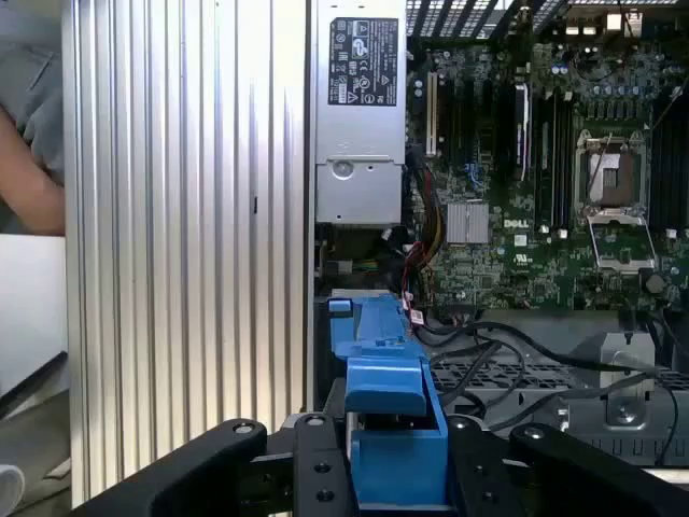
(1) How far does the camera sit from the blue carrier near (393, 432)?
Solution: 10 cm
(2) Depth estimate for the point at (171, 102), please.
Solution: 47 cm
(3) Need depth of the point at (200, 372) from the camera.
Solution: 48 cm
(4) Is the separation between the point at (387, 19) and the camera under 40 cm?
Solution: yes
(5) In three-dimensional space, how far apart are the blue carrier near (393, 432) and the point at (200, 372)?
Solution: 43 cm
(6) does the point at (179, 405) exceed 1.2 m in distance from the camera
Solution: no
